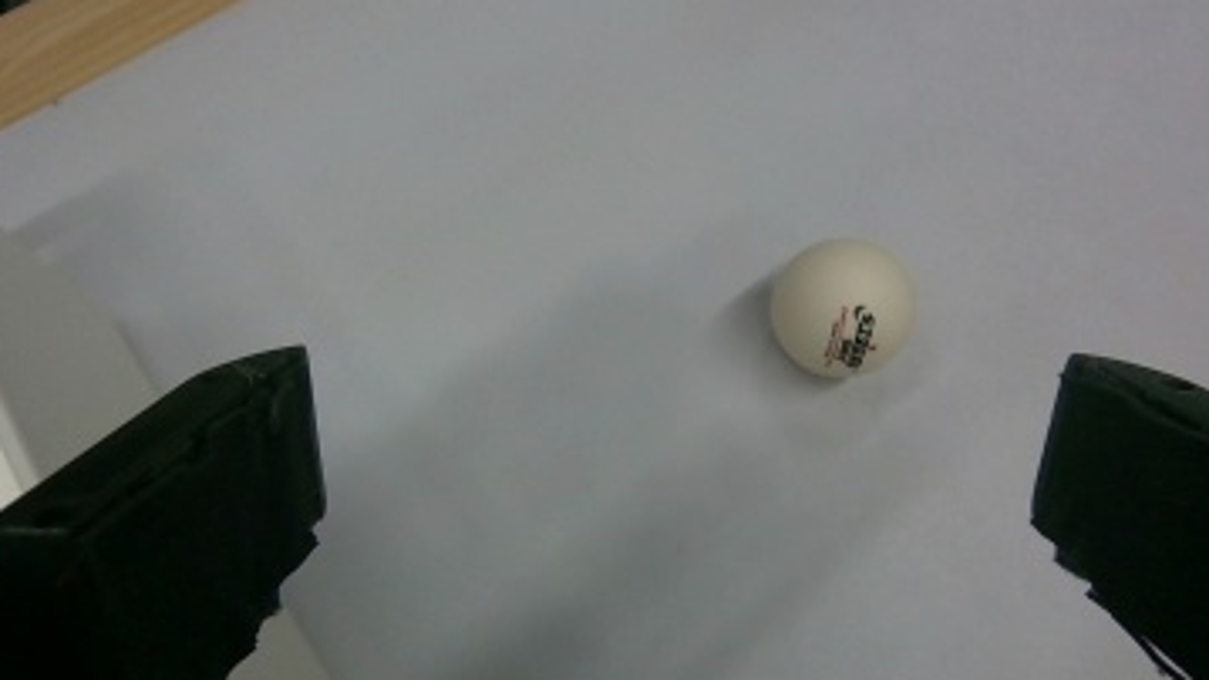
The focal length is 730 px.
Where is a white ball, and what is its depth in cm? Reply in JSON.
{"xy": [843, 304], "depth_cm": 19.3}
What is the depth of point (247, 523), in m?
0.075
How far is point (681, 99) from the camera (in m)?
0.271
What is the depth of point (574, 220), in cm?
25.1
